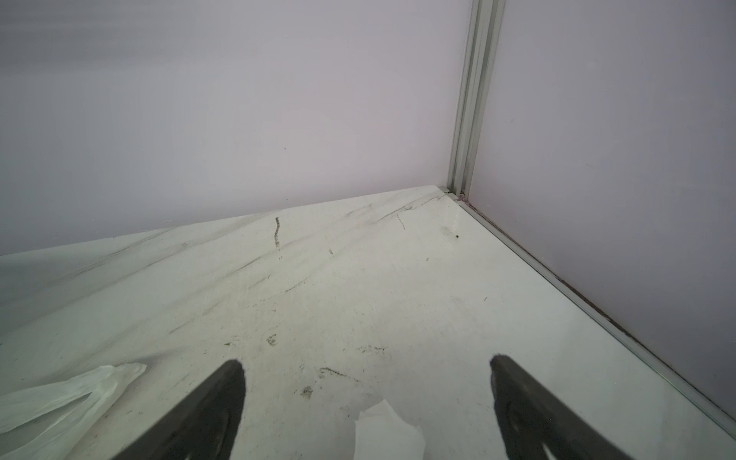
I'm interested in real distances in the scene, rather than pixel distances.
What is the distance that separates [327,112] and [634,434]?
417 mm

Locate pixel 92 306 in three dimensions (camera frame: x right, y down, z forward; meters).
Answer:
(-0.271, 0.079, 0.258)

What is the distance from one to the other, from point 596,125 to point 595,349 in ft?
0.67

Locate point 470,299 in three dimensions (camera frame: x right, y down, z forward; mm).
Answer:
(106, 71, 255)

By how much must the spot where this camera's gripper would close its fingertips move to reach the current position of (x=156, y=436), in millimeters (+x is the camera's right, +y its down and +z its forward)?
(-49, -2, -33)

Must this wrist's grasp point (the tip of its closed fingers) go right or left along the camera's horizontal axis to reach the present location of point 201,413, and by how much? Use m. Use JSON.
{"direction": "left", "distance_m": 0.044}

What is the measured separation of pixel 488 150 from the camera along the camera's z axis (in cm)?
41.1

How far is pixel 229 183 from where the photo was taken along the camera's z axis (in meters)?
0.39

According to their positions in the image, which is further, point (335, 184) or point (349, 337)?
point (335, 184)

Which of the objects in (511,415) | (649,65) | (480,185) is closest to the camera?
(511,415)

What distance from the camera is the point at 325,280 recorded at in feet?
0.92

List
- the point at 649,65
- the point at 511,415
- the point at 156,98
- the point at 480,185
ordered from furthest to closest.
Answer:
the point at 480,185, the point at 156,98, the point at 649,65, the point at 511,415

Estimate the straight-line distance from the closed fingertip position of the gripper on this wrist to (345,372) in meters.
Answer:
0.12

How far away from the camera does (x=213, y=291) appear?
0.27m

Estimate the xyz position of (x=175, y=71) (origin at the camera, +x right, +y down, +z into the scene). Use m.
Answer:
(-0.227, -0.170, 0.310)

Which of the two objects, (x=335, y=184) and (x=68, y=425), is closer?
(x=68, y=425)

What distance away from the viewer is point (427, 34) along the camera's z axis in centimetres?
36.6

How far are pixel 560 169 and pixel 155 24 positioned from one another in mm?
490

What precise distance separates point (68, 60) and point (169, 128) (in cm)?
10.3

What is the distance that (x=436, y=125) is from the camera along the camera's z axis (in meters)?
0.44

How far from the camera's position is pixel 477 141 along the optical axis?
42.9 centimetres

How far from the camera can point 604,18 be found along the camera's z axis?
0.24m

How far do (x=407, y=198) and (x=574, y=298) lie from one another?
0.24m

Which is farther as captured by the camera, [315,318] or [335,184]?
[335,184]

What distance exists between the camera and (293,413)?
0.584 feet

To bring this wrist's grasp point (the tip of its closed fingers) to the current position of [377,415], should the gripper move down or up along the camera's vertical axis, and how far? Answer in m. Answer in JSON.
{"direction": "down", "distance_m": 0.073}

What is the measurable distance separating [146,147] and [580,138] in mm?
523
